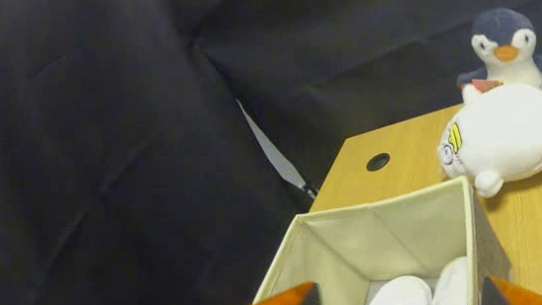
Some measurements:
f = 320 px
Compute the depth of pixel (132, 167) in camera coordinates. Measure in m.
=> ~0.775 meters.
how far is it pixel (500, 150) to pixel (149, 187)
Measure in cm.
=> ~76.9 centimeters.
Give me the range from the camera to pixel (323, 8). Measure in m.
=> ~0.728 meters.
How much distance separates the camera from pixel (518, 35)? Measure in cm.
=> ~33.4 centimeters.
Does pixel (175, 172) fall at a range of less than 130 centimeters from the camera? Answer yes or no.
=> Yes.
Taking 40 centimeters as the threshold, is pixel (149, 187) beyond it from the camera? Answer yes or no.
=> Yes.
